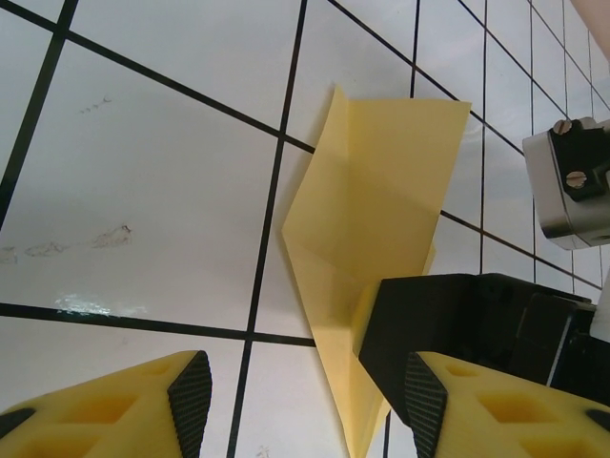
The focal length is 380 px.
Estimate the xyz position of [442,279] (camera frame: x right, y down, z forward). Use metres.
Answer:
(0.051, 0.018, 0.138)

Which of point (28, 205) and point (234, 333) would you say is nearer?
point (28, 205)

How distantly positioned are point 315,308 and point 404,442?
0.350 ft

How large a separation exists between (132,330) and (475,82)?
1.088 ft

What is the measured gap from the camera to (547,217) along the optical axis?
13.1 centimetres

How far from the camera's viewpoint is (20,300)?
0.122 m

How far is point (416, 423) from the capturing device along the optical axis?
0.089 metres

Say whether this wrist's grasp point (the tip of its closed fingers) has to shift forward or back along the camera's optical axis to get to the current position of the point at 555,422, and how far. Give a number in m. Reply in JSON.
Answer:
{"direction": "back", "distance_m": 0.033}

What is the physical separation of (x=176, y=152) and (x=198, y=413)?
0.357 feet

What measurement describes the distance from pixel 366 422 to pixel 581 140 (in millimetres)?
165

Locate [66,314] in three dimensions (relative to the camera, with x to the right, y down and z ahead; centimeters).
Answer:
(-8.2, 2.9, 12.9)

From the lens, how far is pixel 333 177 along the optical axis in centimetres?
21.3

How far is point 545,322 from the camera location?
0.100 metres

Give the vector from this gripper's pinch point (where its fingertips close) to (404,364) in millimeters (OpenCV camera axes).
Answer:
(37, 16, 49)

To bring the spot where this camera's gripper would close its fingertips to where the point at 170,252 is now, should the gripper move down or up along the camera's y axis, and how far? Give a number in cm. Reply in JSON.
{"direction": "up", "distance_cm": 2.6}

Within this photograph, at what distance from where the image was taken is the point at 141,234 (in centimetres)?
14.7

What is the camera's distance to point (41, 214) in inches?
5.03

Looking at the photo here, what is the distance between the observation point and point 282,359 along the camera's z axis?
0.180 m

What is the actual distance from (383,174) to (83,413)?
192 millimetres

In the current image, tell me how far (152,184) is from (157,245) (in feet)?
0.081

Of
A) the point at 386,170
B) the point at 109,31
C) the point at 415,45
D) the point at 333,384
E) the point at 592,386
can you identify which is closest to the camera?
the point at 592,386

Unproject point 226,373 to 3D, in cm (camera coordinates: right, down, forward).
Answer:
(-3.3, 6.1, 16.2)

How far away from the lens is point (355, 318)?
0.632ft

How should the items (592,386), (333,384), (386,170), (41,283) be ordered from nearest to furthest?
(592,386) < (41,283) < (333,384) < (386,170)

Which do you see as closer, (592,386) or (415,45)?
(592,386)

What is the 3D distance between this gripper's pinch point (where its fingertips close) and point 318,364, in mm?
104
